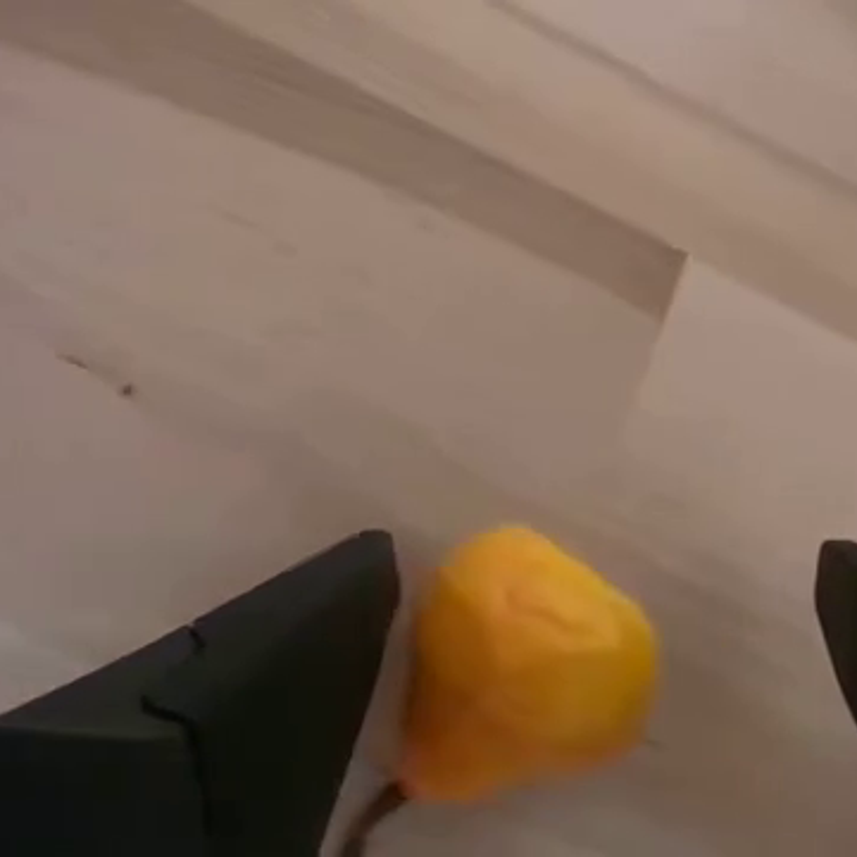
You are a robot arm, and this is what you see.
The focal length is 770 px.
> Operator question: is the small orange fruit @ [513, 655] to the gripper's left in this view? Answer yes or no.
yes
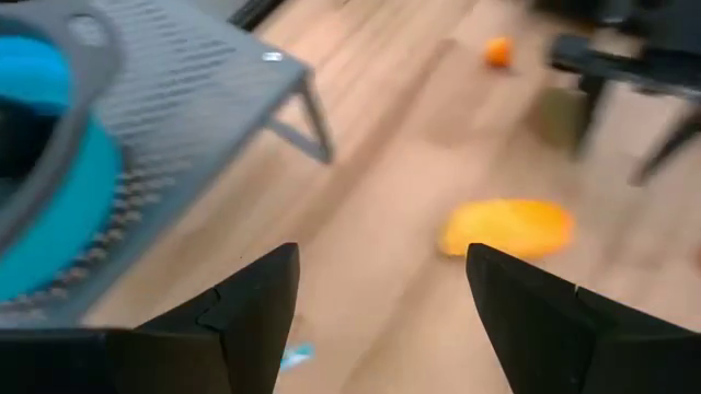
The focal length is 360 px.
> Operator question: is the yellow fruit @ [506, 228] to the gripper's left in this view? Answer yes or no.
no
